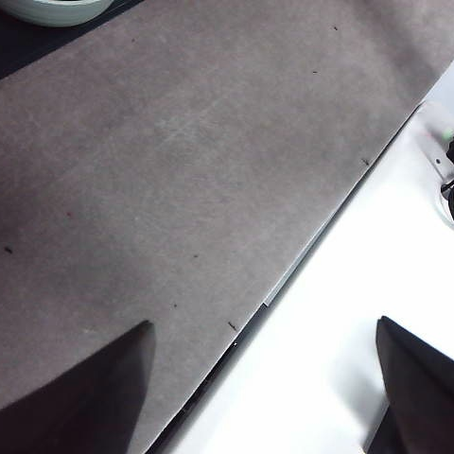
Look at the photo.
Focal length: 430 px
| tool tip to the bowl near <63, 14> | 0.290 m |
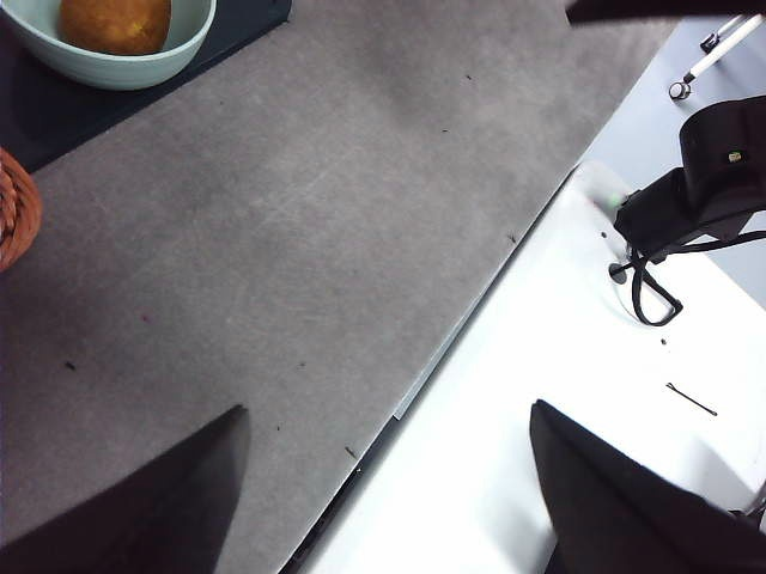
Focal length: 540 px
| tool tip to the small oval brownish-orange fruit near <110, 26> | 0.304 m |
